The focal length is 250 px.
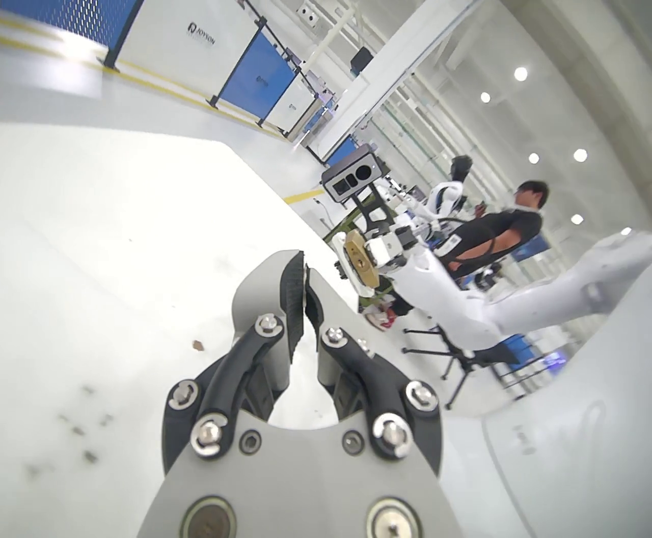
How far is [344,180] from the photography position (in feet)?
1.001

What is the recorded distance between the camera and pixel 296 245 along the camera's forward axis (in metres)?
0.616

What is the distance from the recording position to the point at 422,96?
15.037 ft

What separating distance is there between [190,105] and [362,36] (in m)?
3.797

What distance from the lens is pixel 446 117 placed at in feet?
15.069

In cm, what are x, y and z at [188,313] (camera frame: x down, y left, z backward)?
(4.8, 13.9, -27.8)

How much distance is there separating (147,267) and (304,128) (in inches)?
224.29

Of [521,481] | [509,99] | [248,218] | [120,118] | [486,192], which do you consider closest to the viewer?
[521,481]

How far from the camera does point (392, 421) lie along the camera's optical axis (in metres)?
0.062

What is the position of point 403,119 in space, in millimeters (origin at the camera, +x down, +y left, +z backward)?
(-3177, -1981, -4936)

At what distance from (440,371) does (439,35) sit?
14.704 ft

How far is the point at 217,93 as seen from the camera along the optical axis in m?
3.045

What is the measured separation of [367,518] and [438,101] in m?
6.011

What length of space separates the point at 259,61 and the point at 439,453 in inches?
165.95

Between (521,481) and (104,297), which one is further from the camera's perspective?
(521,481)

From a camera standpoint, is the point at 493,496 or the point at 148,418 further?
the point at 493,496

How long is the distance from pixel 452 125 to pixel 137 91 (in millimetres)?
5219

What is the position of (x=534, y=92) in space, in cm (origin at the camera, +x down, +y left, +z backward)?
(-253.4, -319.0, -310.5)

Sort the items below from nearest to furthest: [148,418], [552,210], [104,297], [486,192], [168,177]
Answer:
[148,418] → [104,297] → [168,177] → [552,210] → [486,192]

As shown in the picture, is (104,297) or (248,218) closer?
(104,297)

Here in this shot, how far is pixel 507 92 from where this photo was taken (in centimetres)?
347.9

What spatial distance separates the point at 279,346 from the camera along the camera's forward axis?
8.5cm

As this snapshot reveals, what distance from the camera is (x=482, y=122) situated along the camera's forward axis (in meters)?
4.280
